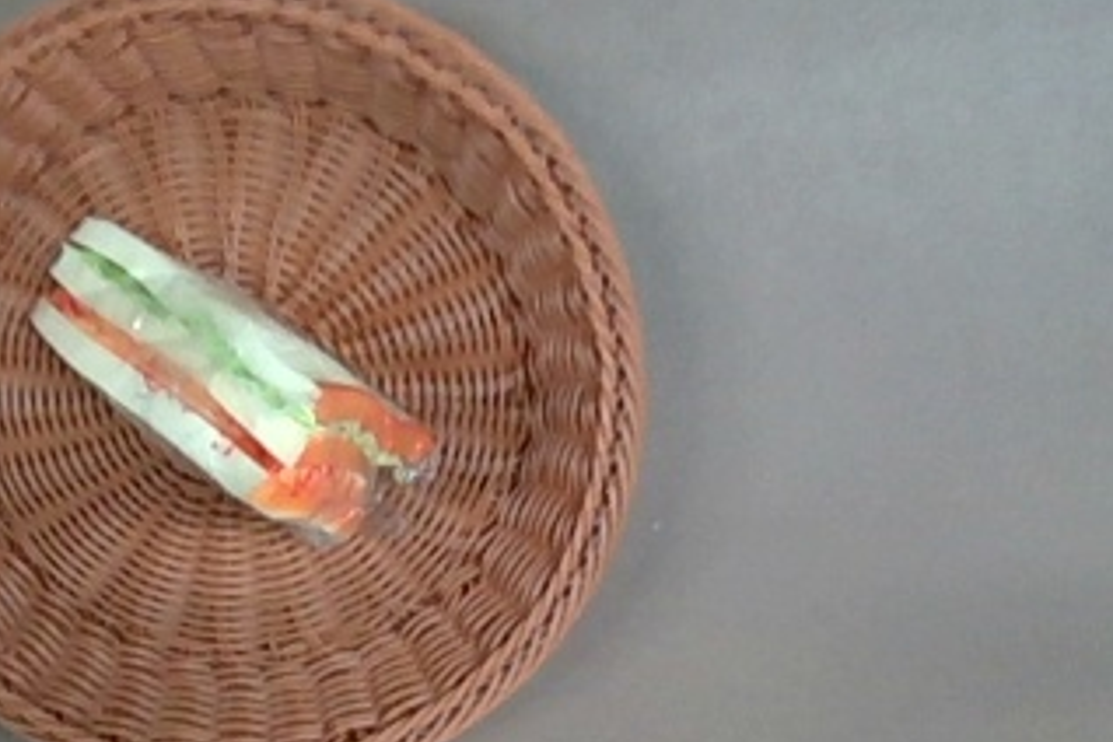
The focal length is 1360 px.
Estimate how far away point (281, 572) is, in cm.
53.6
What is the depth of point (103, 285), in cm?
47.5
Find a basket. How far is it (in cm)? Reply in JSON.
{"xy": [540, 579], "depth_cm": 49.8}
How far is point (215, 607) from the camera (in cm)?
54.2
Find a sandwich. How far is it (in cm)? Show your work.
Location: (229, 372)
Edge pixels: (175, 452), (272, 319)
Span in pixels = √((272 − 175)² + (452 − 319)²) = 165 px
True span ≈ 5.2 cm
Distance from the camera = focal length × true span / span in pixels = 1360 × 5.2 / 165 = 42.9 cm
